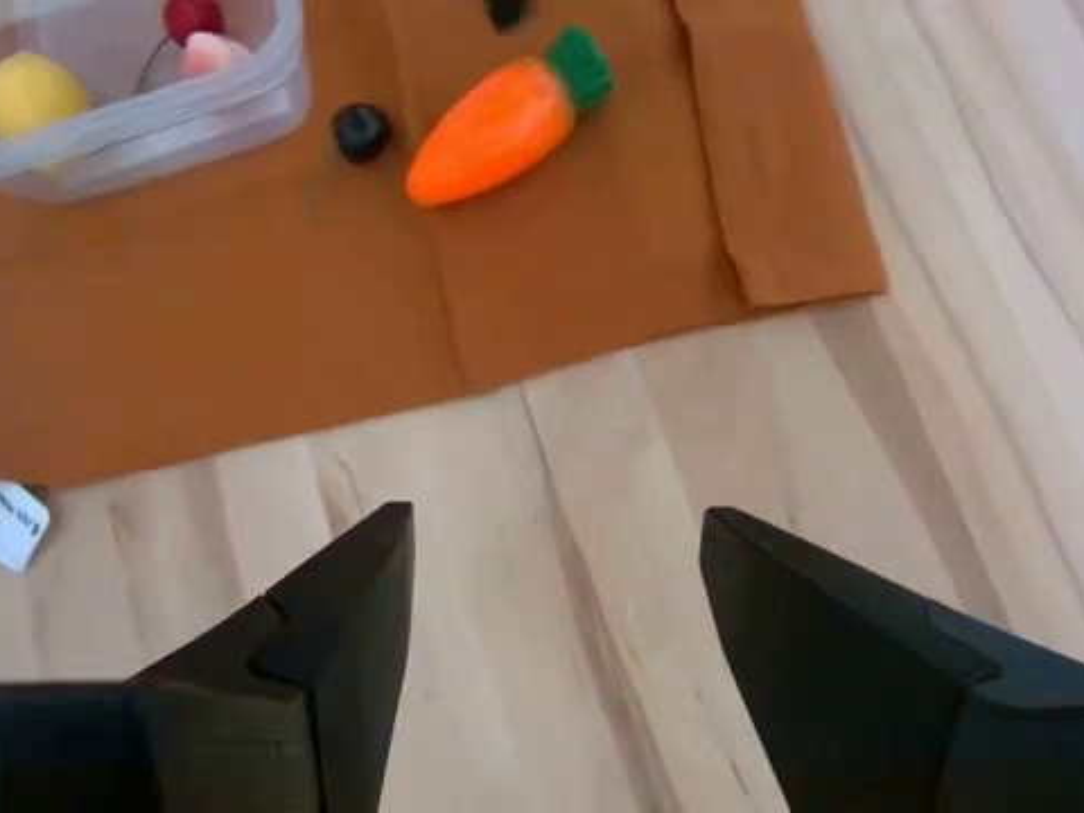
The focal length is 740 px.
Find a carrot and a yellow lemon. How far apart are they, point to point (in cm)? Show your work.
Carrot: pixel (506, 125), depth ~ 28.5 cm
Yellow lemon: pixel (35, 93), depth ~ 29.7 cm
Difference in the image plane ~ 19.3 cm
Depth difference = 29.7 - 28.5 = 1.2 cm
Distance = sqrt(difference in the image plane**2 + depth difference**2) = sqrt(19.3**2 + 1.2**2) = 19.3 cm
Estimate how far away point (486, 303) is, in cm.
30.4
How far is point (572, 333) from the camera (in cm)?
29.9
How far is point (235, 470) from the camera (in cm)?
31.0
